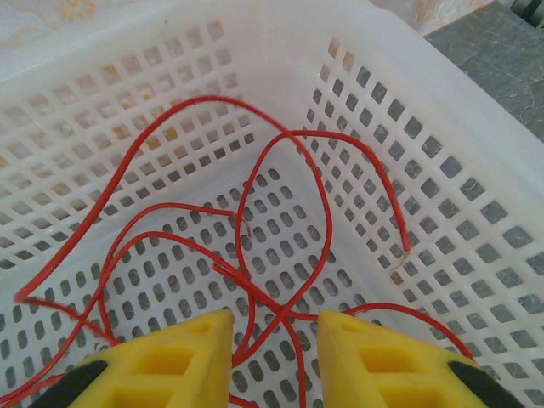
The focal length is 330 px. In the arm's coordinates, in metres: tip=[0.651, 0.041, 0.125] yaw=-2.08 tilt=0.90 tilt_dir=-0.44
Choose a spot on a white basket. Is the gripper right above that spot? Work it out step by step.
White basket: pixel (342, 65)
Spot straight below the gripper: (291, 340)
Error right in the image: about 0.028 m
Error up in the image: about 0.107 m
Image right, in the arm's axes = (cos(yaw), sin(yaw)) = (cos(-2.08), sin(-2.08)) = (-0.487, -0.873)
Image up, in the arm's axes = (-sin(yaw), cos(yaw)) = (0.873, -0.487)
Move = error right * image right + error up * image up = 0.028 * (-0.487, -0.873) + 0.107 * (0.873, -0.487) = (0.080, -0.077) m
New position = tip + move = (0.651, 0.041) + (0.080, -0.077) = (0.731, -0.036) m
Length of the move = sqrt(0.080^2 + (-0.077)^2) = 0.111 m
Lined up (within 0.02 m)? 0.111 >= 0.02, so no
